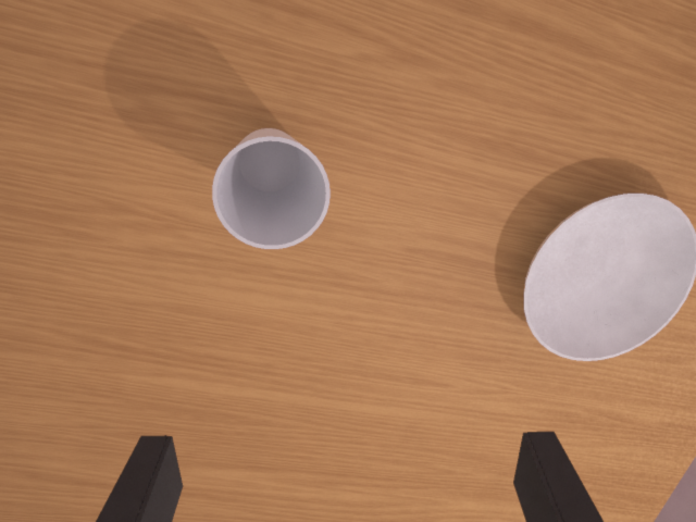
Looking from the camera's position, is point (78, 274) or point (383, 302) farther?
point (383, 302)

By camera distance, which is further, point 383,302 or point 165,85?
point 383,302

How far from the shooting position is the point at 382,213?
20.10 inches

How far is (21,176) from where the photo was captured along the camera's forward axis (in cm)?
44.9

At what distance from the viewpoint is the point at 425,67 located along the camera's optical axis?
1.520 feet

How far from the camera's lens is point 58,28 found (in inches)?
16.17

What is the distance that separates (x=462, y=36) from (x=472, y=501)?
546mm

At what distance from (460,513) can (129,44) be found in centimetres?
64.0

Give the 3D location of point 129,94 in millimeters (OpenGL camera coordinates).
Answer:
(-175, 134, -436)

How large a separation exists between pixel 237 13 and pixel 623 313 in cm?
48.2

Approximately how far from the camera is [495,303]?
0.571 meters

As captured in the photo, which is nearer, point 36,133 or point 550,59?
point 36,133

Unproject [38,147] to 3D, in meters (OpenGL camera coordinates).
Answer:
(-0.251, 0.092, -0.442)

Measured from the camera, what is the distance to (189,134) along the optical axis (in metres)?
0.456

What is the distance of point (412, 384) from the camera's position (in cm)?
59.7

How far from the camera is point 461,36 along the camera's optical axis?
457 millimetres

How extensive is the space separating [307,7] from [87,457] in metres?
0.493
